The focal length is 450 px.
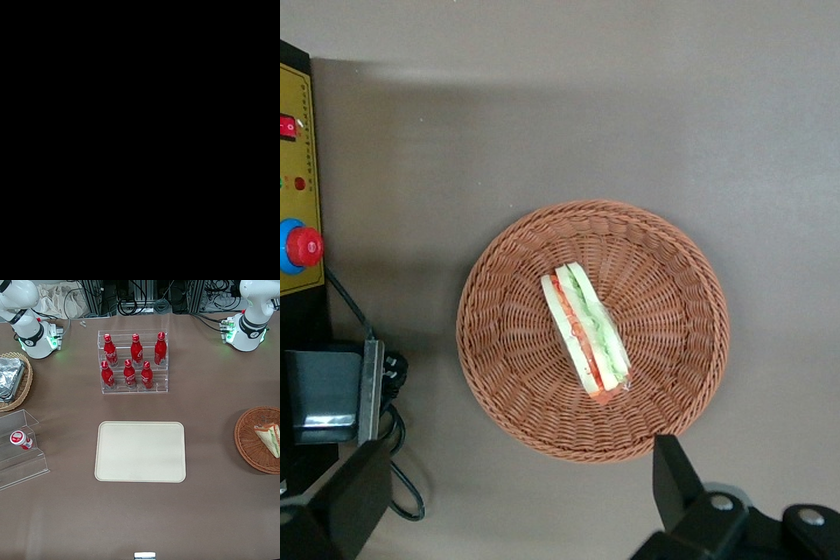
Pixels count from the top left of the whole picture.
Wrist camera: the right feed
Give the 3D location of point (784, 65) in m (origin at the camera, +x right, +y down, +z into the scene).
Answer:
(0.241, -0.231, 0.470)

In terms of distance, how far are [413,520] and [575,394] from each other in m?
0.287

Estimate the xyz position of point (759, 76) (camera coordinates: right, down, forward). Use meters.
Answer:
(0.214, -0.220, 0.475)

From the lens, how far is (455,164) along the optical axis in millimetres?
524

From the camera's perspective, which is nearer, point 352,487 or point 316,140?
point 352,487

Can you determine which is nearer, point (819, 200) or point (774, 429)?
point (819, 200)

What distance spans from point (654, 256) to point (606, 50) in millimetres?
230

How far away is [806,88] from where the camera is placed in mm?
472

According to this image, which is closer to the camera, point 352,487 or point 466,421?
point 352,487

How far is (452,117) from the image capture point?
0.516 metres

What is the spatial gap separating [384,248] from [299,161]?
122mm

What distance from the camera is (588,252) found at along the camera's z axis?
509 mm

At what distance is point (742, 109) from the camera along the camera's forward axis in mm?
482

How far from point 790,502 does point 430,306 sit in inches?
20.11

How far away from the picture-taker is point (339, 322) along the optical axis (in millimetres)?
568

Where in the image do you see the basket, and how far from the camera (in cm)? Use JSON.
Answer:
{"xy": [679, 350], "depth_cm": 51.9}

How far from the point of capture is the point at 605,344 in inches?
17.19

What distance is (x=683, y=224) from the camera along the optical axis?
19.99 inches
